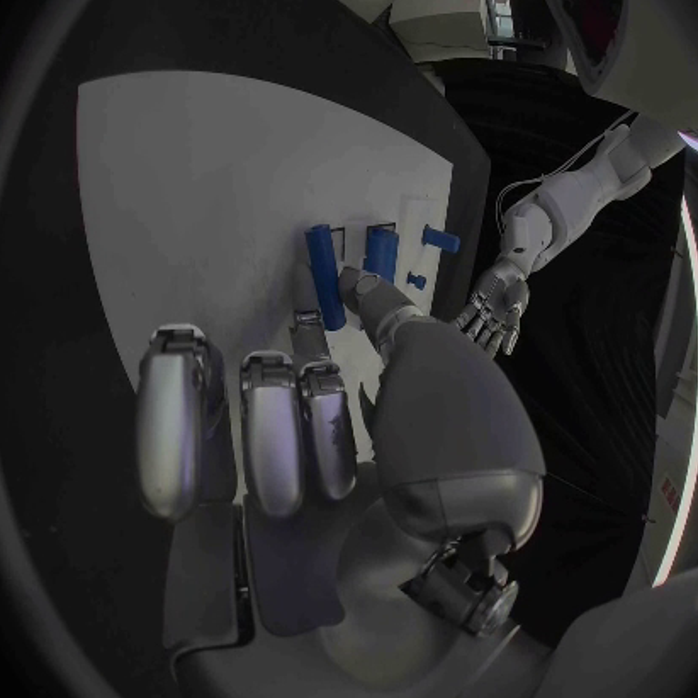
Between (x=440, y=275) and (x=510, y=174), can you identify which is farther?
(x=510, y=174)

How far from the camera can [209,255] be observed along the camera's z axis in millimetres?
92

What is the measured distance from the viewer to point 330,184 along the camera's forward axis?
13.3 centimetres

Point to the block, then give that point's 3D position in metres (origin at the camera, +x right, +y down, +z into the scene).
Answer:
(325, 275), at (-0.014, -0.034, 0.130)

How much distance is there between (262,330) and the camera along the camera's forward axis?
0.426ft

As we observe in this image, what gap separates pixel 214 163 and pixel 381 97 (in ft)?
0.461

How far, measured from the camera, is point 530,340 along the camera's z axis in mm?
738

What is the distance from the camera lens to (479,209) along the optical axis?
0.514 m

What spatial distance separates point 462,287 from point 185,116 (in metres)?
0.621

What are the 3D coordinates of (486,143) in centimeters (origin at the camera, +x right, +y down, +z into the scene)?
(77.8, -93.2, 94.6)

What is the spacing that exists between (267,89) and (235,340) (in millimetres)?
108

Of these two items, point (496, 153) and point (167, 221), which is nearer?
point (167, 221)

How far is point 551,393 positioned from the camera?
0.705m

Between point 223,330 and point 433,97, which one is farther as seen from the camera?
point 433,97

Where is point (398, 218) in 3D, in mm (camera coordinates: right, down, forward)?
(47, -102, 205)

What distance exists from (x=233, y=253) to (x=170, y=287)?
33 millimetres

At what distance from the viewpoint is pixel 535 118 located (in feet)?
2.405

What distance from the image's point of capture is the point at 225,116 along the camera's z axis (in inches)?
2.87
